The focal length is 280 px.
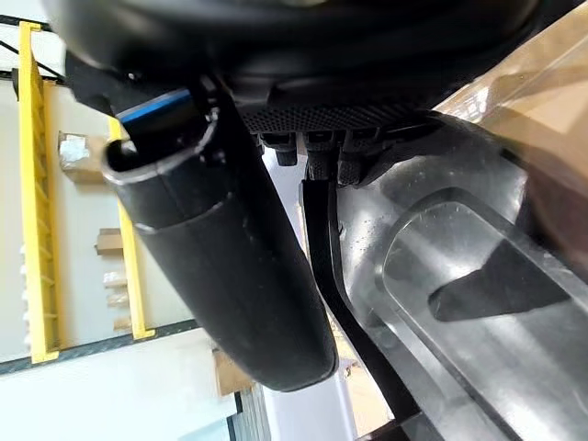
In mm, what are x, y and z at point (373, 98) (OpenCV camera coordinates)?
(19, -30, 65)

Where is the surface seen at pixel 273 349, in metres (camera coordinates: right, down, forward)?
(-0.005, 0.032, 0.072)

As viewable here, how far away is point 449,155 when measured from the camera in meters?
0.13

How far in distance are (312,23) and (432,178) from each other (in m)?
0.11

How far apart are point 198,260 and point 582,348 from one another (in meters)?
0.14

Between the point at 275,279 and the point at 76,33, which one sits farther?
the point at 275,279

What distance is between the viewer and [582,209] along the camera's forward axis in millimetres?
108

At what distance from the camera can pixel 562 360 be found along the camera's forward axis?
109 mm

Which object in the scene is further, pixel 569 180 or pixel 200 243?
pixel 569 180

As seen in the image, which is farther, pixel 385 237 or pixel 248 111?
pixel 385 237

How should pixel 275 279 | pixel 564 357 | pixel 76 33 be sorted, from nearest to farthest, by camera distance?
1. pixel 76 33
2. pixel 275 279
3. pixel 564 357

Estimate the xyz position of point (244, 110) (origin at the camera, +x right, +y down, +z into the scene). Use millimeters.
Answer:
(-11, -29, 68)

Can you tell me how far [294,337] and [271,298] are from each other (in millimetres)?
15

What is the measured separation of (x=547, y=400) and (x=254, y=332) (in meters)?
0.13

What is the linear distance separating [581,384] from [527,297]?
0.04 m

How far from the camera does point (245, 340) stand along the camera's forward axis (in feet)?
0.23

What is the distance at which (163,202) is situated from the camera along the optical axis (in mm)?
52

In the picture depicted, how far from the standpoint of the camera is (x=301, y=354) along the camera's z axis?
0.251 feet

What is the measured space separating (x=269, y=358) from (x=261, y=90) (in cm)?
6.5

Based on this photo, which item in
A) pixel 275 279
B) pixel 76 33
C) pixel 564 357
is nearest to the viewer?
pixel 76 33

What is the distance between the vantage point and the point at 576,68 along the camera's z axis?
112 millimetres

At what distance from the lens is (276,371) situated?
0.08 m

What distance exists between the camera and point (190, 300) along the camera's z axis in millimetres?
64
